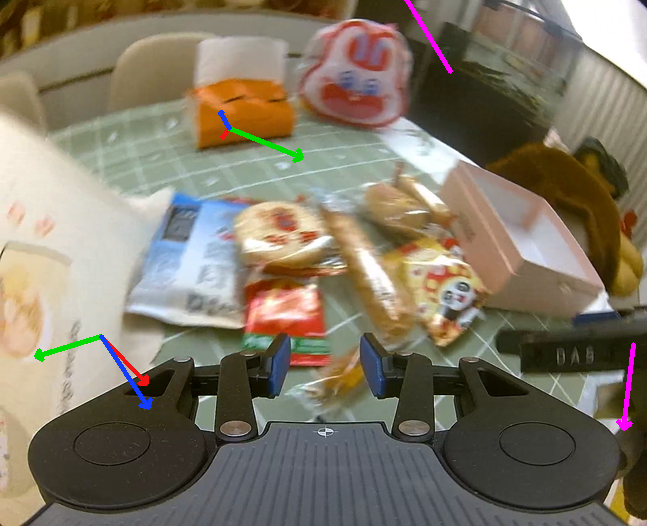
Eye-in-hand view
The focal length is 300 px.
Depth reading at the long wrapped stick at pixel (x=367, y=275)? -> 24.0 cm
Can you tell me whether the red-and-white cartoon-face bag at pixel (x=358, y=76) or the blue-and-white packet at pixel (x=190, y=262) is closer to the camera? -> The blue-and-white packet
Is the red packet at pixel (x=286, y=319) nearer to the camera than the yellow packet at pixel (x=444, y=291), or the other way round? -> The red packet
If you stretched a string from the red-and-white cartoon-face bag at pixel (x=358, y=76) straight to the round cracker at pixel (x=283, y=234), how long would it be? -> 37.1 cm
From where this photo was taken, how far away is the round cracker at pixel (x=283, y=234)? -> 24.3 cm
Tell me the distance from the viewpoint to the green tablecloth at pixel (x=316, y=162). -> 39.6 cm
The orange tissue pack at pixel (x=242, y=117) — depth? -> 36.0 cm
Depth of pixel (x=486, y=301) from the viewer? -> 27.1 cm
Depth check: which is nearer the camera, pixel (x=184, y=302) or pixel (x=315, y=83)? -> Pixel (x=184, y=302)
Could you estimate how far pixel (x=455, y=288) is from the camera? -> 25.4 cm
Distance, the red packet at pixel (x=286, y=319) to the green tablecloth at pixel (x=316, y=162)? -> 25.5 cm
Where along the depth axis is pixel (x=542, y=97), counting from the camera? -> 136.6 cm
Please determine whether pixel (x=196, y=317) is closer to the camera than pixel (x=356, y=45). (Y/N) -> Y
